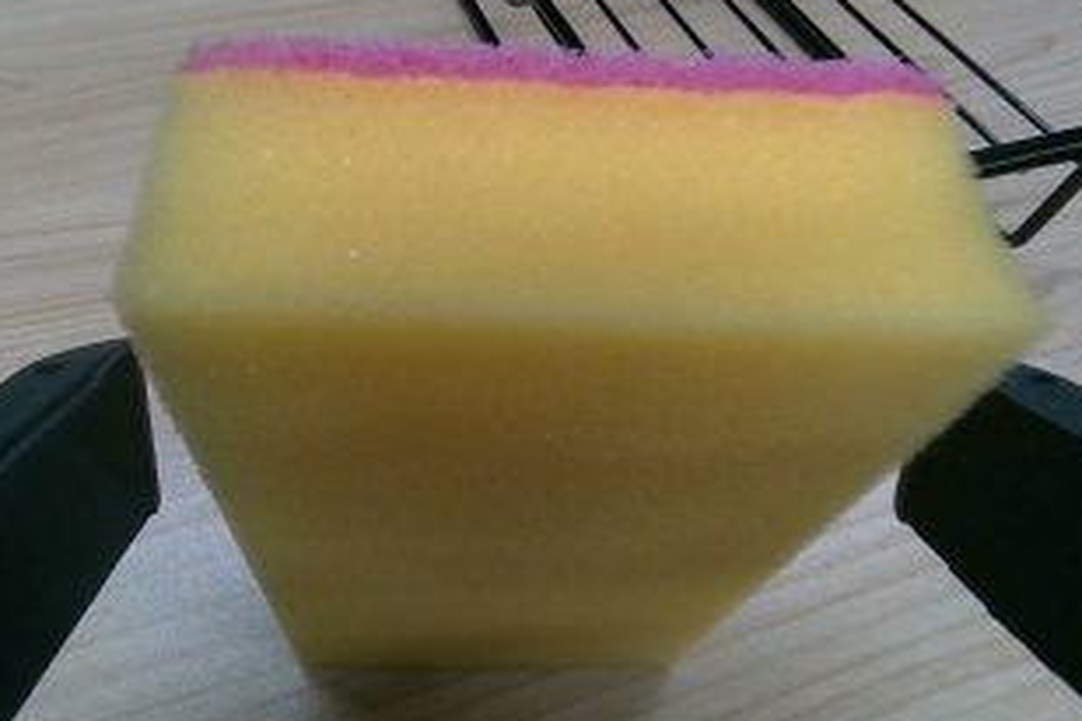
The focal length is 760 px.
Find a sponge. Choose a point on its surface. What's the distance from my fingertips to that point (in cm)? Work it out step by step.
Where the fingertips would meet: at (513, 373), depth: about 11.4 cm
Sponge: at (565, 376), depth: about 6.0 cm
Forward = object depth - fingertip depth = 6.0 - 11.4 = -5.4 cm
Right of the fingertips: about 0.0 cm
Down from the fingertips: about -0.3 cm
Total distance = sqrt(forward^2 + right^2 + down^2) = sqrt((-5.4)^2 + 0.0^2 + (-0.3)^2) = 5.4 cm
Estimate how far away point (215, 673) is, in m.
0.14
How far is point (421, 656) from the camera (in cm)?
13.4
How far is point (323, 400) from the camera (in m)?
0.06
